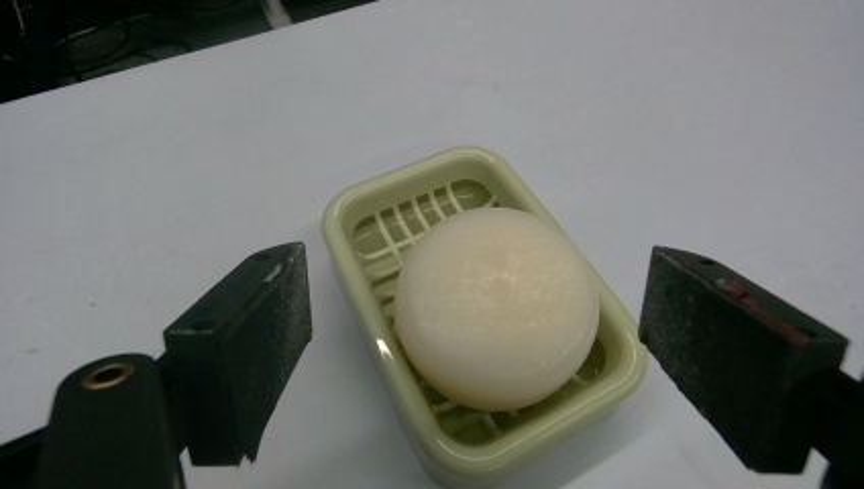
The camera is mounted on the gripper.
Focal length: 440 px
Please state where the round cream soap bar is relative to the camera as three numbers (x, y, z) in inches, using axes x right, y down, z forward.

[0.8, 0.8, 5.3]

